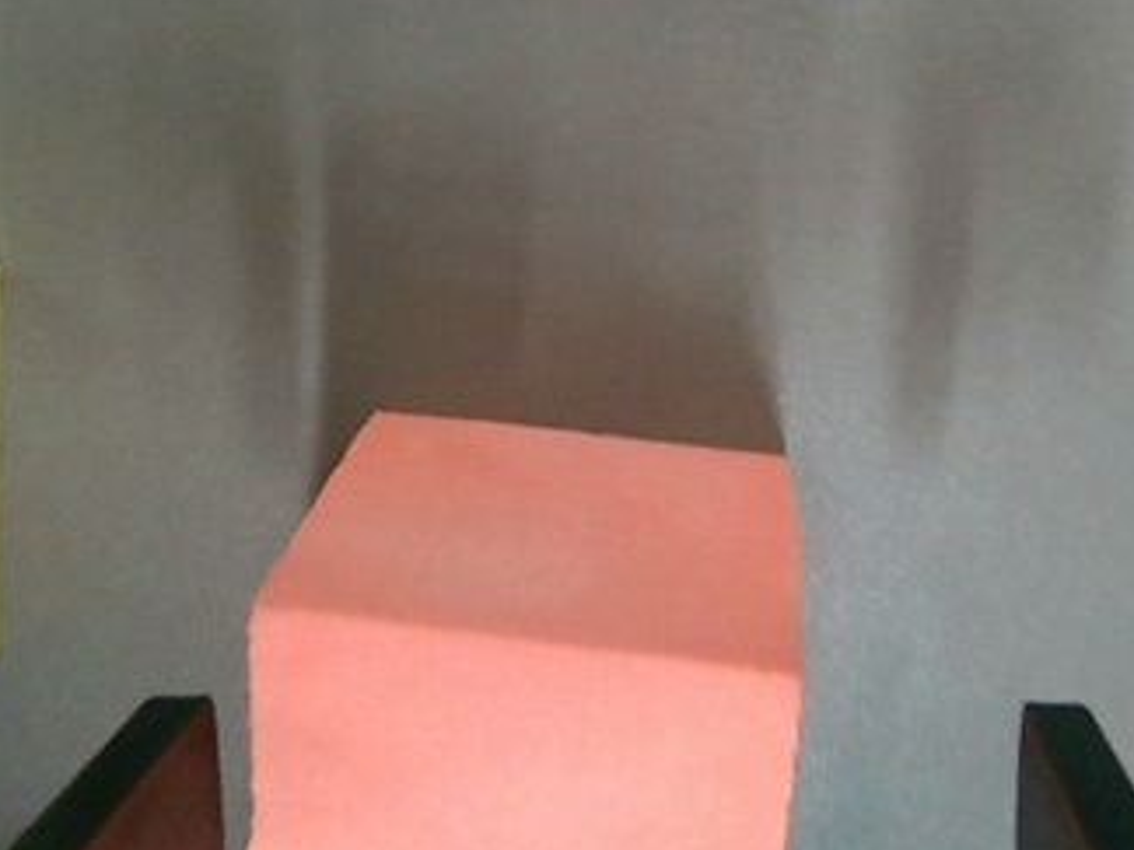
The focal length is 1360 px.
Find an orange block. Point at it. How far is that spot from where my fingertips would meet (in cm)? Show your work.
Where the fingertips would meet: pixel (619, 779), depth ≈ 16.4 cm
Orange block: pixel (526, 638), depth ≈ 13.7 cm
Forward = object depth - fingertip depth = 13.7 - 16.4 = -2.7 cm
Right of the fingertips ≈ -0.8 cm
Down from the fingertips ≈ -2.5 cm
Straight-line distance = √(forward² + right² + down²) = √((-2.7)² + (-0.8)² + (-2.5)²) = 3.8 cm
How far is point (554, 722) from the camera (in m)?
0.138
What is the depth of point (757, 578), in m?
0.158
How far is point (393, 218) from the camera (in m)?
0.192
